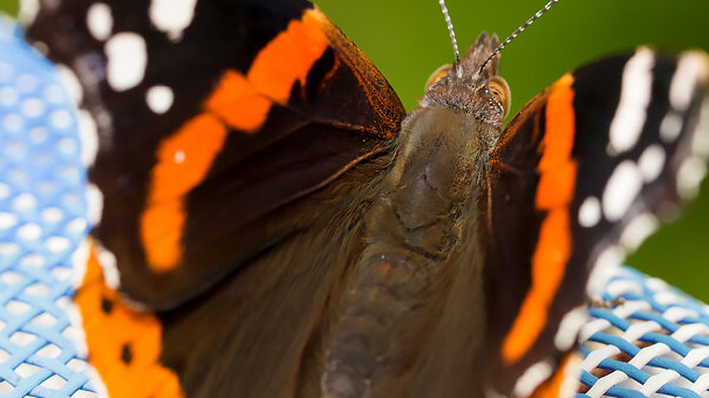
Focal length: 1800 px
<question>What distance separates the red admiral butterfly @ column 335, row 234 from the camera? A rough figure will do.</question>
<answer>Close to 86mm.</answer>
